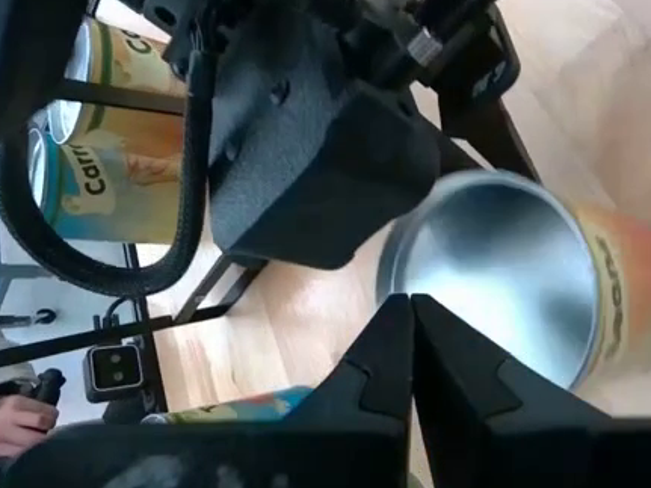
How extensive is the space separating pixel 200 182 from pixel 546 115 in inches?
6.36

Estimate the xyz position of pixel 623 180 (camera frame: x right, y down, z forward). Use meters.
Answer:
(0.120, -0.025, 0.184)

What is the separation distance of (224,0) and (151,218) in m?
0.232

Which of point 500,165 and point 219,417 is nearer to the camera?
point 500,165

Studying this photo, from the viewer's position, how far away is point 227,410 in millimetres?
279

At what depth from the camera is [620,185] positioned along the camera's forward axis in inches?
7.27

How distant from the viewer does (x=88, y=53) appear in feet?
0.779

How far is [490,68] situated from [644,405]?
138 millimetres

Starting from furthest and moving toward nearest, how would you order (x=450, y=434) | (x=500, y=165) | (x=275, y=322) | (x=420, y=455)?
1. (x=275, y=322)
2. (x=420, y=455)
3. (x=500, y=165)
4. (x=450, y=434)

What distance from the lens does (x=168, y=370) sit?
48.0cm

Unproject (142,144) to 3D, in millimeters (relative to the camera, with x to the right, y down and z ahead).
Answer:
(-97, -54, 271)

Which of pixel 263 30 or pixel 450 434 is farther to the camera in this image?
pixel 263 30

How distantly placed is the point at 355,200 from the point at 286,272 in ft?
0.817

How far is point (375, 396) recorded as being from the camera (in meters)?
0.062

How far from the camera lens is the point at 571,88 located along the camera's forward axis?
0.202 meters

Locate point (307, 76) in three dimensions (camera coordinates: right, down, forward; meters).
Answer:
(-0.003, -0.033, 0.097)

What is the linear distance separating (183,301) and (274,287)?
6.7cm

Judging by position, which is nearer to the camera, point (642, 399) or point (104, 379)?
point (642, 399)

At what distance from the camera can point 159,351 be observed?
0.498 m

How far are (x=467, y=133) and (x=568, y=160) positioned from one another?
0.237 feet

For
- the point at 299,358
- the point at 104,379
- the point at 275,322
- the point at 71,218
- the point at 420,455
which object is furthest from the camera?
the point at 104,379

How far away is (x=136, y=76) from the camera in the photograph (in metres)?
0.248

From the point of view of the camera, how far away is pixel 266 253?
11.7cm
